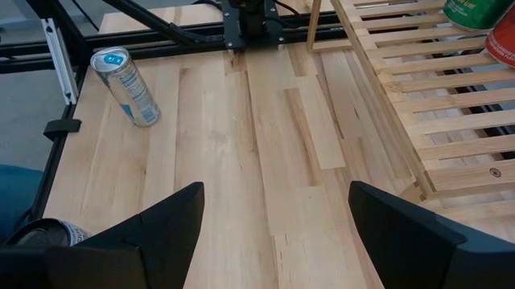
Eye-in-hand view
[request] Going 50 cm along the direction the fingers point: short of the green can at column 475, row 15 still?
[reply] No
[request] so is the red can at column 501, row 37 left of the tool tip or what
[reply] No
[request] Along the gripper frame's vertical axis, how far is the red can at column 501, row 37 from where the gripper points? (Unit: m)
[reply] The up/down move of the end effector in its own frame that lines it up with the red can at column 501, row 37 is 0.067 m up.
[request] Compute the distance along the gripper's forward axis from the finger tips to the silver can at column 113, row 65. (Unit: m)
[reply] Something like 0.274 m.
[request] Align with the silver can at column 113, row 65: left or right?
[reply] Going by the photo, left.
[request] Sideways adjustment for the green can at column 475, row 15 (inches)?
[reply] Looks like 9.5 in to the right.
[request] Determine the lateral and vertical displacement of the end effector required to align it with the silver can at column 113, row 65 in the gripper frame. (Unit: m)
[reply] You'd move 0.204 m to the left and 0.035 m up.
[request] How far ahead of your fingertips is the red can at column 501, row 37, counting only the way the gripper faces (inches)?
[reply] Around 7.9 in to go.
